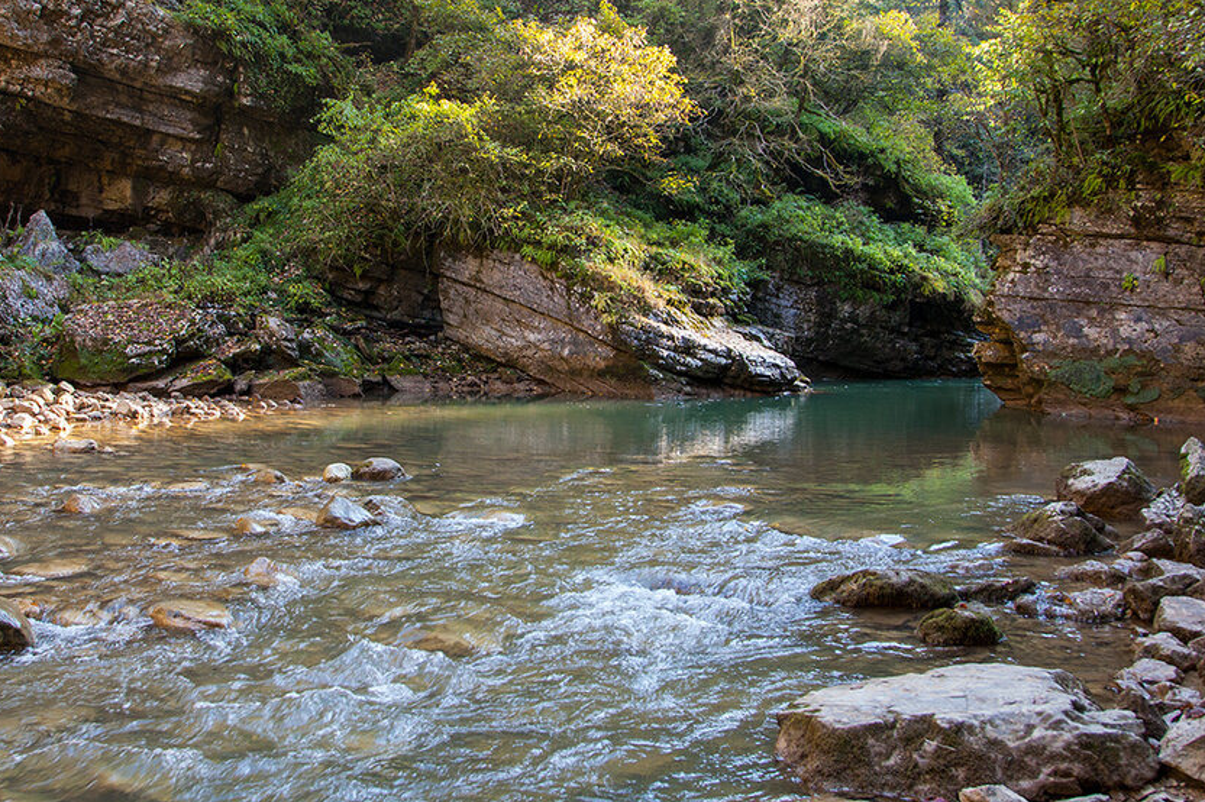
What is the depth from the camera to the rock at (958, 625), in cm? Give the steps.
Opposite edges: (915, 631), (1001, 631)
Physical size across the view ≈ 36.9 cm
Apparent size = 1001 - 915 = 86 px
Focal length ≈ 870 px
Distance = focal length · physical size / apparent size = 870 · 36.9 / 86 = 373.3 cm
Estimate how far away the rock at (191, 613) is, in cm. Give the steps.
Opposite edges: (149, 612), (232, 619)
Physical size across the view ≈ 38.6 cm
Apparent size = √((232 - 149)² + (619 - 612)²) = 83 px
Distance = focal length · physical size / apparent size = 870 · 38.6 / 83 = 404.6 cm
